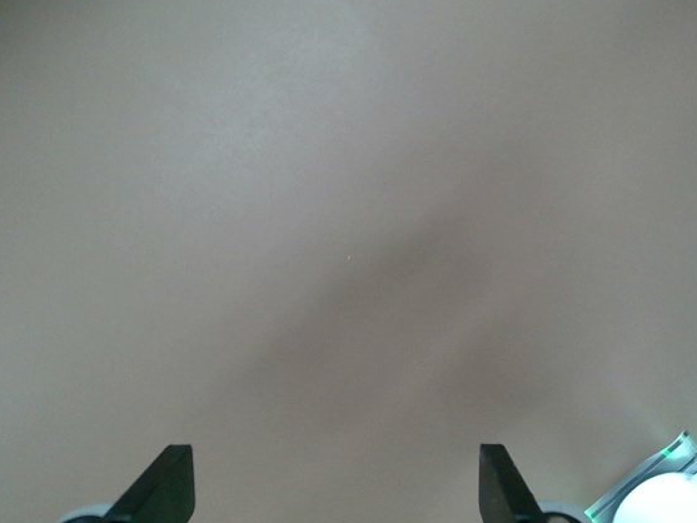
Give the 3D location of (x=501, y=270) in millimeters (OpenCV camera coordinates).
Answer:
(171, 11, 537)

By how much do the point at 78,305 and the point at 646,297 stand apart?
0.632m

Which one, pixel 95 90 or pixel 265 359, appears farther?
pixel 265 359

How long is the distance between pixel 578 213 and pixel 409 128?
0.215 metres

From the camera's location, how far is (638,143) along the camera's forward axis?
525 mm

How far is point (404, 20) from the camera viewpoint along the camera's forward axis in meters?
0.479

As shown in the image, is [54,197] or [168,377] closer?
[54,197]

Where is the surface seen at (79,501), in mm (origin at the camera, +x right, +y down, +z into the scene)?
(-295, 264, 537)

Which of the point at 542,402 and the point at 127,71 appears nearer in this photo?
the point at 127,71

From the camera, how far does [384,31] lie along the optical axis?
0.479 m

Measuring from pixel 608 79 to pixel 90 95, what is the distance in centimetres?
52.5

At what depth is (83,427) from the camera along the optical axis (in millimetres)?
522

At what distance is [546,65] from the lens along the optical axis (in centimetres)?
50.0

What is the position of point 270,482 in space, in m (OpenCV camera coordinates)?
(-0.089, 0.255, 0.556)

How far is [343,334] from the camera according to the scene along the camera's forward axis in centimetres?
53.2

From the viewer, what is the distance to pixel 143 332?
20.09 inches

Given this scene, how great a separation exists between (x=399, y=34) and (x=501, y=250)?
0.250 metres

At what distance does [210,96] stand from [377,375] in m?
0.340

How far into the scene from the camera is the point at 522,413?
57.3cm

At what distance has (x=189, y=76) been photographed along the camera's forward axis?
470 mm

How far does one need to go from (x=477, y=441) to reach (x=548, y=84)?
0.413 meters
